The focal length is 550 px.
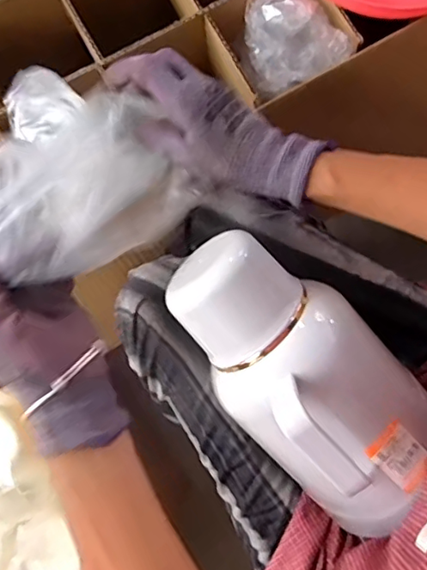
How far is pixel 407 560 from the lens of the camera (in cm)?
33.6

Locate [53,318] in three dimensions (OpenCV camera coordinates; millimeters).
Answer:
(-106, 21, 390)

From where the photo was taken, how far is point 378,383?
414mm

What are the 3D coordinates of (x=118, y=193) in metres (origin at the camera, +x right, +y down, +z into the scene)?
(-0.077, -0.076, 0.460)

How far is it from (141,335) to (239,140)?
0.599ft

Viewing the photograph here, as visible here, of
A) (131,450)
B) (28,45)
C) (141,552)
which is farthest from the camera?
(28,45)

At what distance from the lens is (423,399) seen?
0.439m

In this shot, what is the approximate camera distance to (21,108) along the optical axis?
20.18 inches

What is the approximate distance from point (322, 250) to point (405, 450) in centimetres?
17.0

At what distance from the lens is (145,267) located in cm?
48.7

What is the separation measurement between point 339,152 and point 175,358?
0.212 metres

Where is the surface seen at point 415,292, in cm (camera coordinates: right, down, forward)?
(19.2, 0.7, 51.5)

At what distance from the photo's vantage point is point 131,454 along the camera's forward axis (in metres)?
0.389

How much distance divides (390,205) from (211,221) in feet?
0.505

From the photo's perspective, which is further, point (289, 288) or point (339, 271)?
point (339, 271)

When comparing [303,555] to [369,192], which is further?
[303,555]

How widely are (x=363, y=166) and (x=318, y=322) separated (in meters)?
0.119

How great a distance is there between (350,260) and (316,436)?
0.611ft

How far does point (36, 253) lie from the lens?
37.5 centimetres

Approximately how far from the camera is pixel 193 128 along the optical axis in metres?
0.399

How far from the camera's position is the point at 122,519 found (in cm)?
36.2

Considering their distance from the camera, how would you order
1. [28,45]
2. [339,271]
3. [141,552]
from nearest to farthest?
[141,552] → [339,271] → [28,45]

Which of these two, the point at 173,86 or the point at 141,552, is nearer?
the point at 141,552
